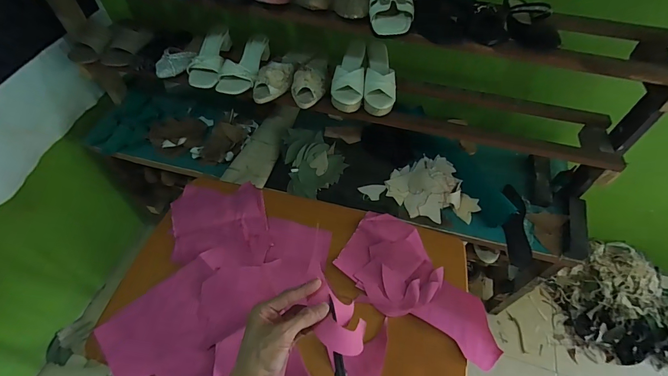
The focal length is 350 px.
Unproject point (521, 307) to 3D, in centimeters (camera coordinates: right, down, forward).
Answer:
(78.3, 50.0, 144.2)

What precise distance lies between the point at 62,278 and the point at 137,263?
76.8cm

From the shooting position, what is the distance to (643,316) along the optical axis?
4.534 ft

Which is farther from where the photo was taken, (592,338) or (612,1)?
(592,338)

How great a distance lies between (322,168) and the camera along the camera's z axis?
105.9 centimetres

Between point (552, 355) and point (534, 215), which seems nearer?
point (534, 215)

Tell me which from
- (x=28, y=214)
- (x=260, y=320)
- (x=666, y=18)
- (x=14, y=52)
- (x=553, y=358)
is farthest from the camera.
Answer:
(x=553, y=358)

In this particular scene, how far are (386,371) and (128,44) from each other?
1098 mm

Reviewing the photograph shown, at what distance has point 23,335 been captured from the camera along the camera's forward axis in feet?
3.903

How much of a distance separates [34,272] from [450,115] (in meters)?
1.528

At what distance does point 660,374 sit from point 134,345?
1796mm

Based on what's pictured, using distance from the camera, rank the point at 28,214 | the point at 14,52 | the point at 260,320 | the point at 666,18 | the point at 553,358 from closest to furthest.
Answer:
the point at 260,320 → the point at 666,18 → the point at 14,52 → the point at 28,214 → the point at 553,358

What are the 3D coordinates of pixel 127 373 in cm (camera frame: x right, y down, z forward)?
(-38.5, 34.5, 64.3)

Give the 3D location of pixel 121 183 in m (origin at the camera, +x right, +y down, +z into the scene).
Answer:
(-0.833, -0.016, 1.353)

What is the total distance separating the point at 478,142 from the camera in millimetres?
1190

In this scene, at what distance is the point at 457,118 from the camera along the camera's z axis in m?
1.234

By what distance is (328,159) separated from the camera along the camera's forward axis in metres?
1.076

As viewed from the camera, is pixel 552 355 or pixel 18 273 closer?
pixel 18 273

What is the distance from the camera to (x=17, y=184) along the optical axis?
40.03 inches

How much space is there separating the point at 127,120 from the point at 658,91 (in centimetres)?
144.5

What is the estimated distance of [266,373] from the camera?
383 mm

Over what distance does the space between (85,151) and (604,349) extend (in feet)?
6.810

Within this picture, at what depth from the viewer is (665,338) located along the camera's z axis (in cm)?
132.1
